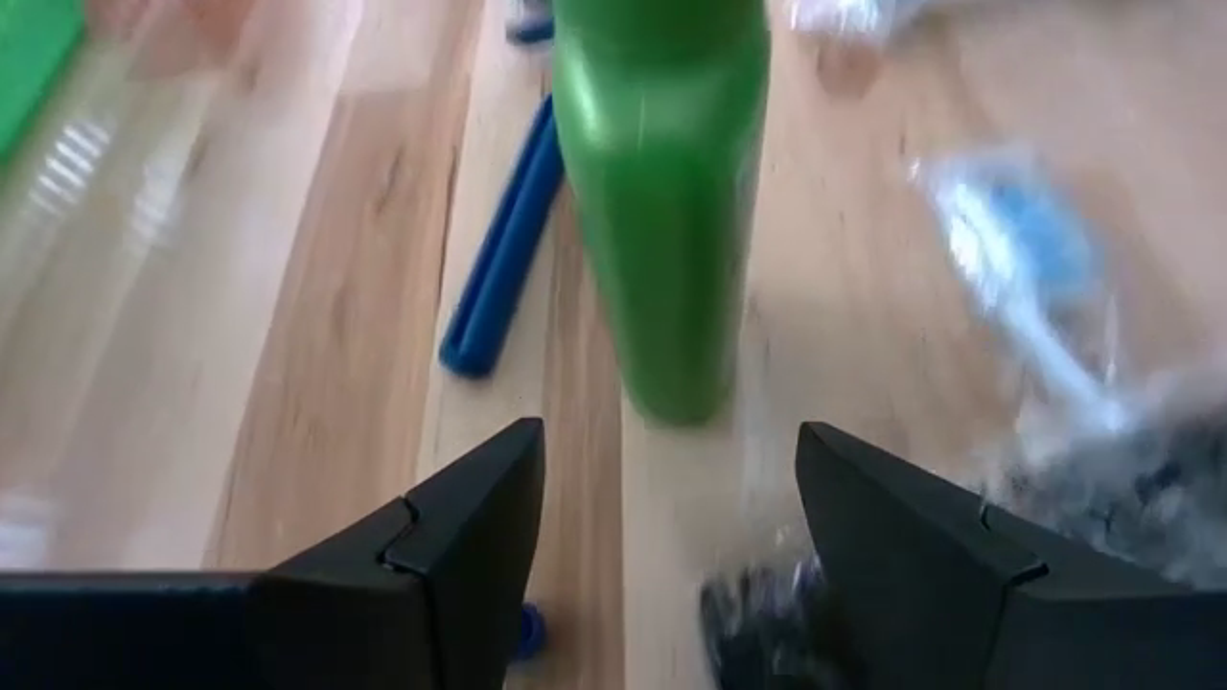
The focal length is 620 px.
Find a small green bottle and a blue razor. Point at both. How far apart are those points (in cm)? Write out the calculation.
Small green bottle: pixel (660, 192), depth ≈ 6.9 cm
Blue razor: pixel (503, 242), depth ≈ 15.4 cm
Difference in the image plane ≈ 3.4 cm
Depth difference = 15.4 - 6.9 = 8.5 cm
Straight-line distance = √(difference in the image plane² + depth difference²) = √(3.4² + 8.5²) = 9.2 cm
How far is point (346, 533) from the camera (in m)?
0.07
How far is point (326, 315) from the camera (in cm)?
15.5
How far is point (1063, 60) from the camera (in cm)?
16.5
